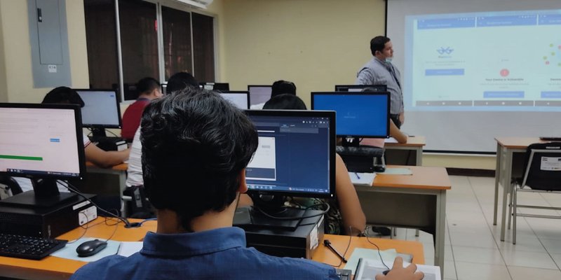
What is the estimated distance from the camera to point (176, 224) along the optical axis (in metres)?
0.83

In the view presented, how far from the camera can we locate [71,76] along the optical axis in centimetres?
407

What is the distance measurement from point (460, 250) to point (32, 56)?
3754mm

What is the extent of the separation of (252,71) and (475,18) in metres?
3.23

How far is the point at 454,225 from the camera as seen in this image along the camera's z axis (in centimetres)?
411

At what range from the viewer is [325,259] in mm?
1630

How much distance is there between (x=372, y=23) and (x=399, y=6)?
1.36 feet

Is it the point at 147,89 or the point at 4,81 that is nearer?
the point at 4,81

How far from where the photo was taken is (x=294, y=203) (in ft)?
6.79

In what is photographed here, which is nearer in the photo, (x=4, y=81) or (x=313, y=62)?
(x=4, y=81)

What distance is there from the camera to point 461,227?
13.3 feet

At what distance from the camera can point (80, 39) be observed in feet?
13.6

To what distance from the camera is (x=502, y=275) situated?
3.05 m

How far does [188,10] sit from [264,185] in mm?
5174

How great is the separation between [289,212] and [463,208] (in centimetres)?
341

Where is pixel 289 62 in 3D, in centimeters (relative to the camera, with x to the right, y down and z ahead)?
(14, -117, 673)

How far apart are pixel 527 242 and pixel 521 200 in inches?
48.1

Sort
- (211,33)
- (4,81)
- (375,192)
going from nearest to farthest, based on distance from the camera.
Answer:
(375,192) < (4,81) < (211,33)

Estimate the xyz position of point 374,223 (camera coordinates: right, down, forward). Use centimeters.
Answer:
(61, 54, 290)

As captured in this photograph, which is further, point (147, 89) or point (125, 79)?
point (125, 79)

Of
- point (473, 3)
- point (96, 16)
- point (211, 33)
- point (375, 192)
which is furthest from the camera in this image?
point (211, 33)

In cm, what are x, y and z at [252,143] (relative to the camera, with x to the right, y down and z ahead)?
(-5, 1, 89)

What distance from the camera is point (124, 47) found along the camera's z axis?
5188mm
